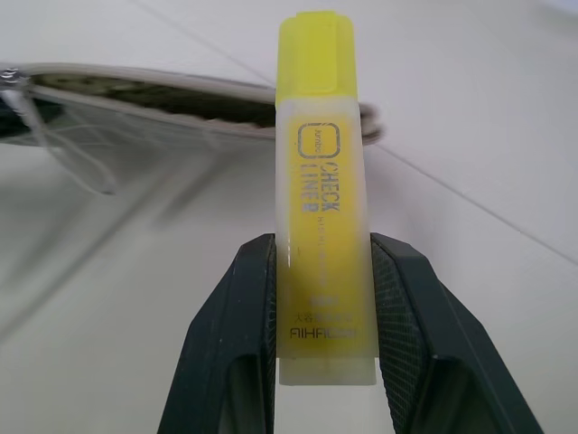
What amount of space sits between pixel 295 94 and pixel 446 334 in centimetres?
7.6

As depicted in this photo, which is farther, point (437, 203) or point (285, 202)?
point (437, 203)

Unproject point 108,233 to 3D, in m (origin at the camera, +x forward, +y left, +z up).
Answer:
(0.215, 0.106, -0.010)

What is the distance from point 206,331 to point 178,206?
0.572ft

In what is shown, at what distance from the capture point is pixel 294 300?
8.4 cm

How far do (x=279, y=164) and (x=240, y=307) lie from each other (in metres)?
0.047

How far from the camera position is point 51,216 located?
21.8cm

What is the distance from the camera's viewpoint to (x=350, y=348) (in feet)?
0.266

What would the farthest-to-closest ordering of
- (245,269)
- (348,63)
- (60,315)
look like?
(60,315) → (348,63) → (245,269)

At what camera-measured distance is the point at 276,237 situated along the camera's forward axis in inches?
3.61

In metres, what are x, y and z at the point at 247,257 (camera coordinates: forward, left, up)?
(0.078, 0.008, -0.009)

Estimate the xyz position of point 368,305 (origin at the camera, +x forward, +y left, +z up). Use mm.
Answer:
(84, -20, -21)

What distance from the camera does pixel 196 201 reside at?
22.9cm

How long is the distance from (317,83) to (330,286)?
0.198 feet

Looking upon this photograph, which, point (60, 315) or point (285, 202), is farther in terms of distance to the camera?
point (60, 315)

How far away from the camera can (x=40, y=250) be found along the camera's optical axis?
20.7cm

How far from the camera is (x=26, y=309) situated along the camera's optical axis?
0.188 m

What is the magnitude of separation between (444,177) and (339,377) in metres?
0.217

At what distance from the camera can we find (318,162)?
0.317 feet

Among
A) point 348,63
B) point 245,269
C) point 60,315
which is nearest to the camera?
point 245,269

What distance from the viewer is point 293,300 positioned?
0.084m

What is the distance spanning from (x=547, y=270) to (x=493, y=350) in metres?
0.203

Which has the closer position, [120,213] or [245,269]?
[245,269]
